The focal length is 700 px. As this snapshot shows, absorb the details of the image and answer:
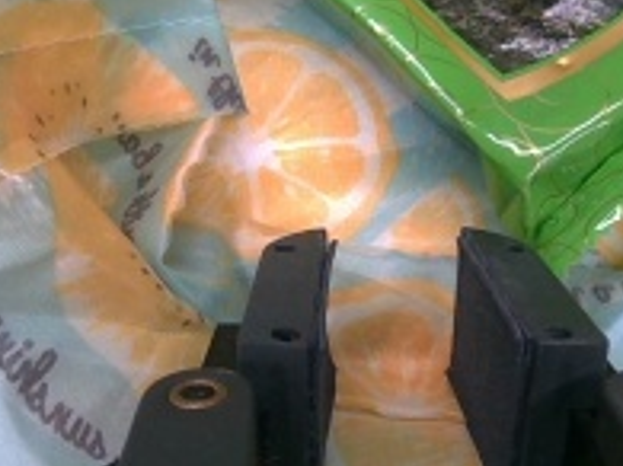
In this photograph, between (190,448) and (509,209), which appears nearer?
(190,448)

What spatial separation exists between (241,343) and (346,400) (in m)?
0.039

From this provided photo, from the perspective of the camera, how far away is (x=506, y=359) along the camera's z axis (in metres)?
0.077

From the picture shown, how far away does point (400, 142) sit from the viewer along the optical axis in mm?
125

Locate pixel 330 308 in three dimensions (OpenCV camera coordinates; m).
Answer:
(0.003, 0.012, 0.113)

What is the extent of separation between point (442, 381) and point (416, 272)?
19mm

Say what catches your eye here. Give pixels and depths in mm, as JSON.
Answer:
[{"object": "green packet", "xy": [615, 17], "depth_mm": 111}]

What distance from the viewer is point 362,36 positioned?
116 mm

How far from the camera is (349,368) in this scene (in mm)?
110

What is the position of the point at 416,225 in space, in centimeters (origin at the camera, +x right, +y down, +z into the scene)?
(1.8, -0.1, 11.9)

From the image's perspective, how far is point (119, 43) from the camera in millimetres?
102

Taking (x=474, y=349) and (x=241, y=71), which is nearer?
(x=474, y=349)

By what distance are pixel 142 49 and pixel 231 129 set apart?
2.1 cm

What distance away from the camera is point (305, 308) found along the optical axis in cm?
7.9

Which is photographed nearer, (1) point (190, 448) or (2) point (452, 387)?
(1) point (190, 448)

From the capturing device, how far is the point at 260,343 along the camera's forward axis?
0.072 m

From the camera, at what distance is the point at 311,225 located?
0.401 feet
